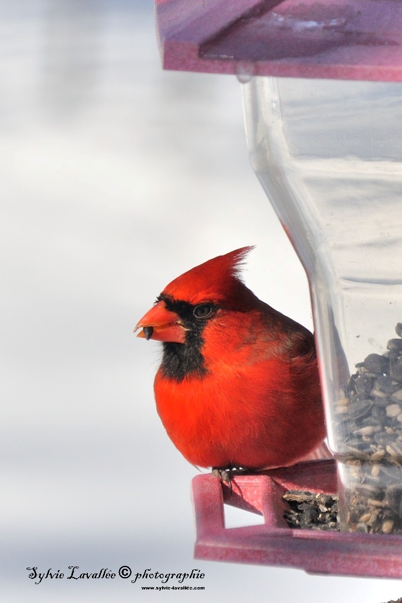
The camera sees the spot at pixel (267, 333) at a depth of 27.1 inches.
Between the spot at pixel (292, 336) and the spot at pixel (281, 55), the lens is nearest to the spot at pixel (281, 55).
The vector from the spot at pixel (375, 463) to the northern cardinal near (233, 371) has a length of 4.2 inches.
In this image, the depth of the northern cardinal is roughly 26.3 inches.
